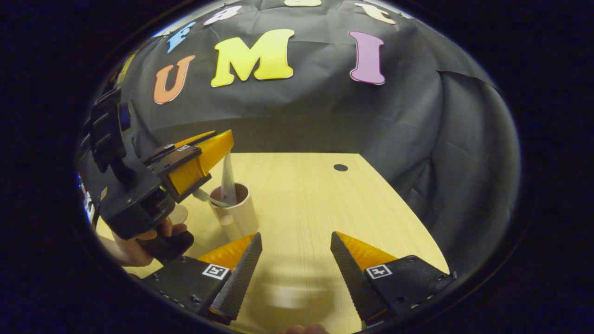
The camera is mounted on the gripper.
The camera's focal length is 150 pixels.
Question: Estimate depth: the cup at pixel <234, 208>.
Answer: 20.7 cm

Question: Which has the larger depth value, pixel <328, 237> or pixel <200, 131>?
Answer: pixel <200, 131>

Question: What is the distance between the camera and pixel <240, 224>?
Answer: 22.7 cm

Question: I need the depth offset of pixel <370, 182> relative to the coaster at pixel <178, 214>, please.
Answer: 16.9 cm

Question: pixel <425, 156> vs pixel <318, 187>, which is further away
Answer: pixel <425, 156>

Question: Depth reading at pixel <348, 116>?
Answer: 52.8 cm

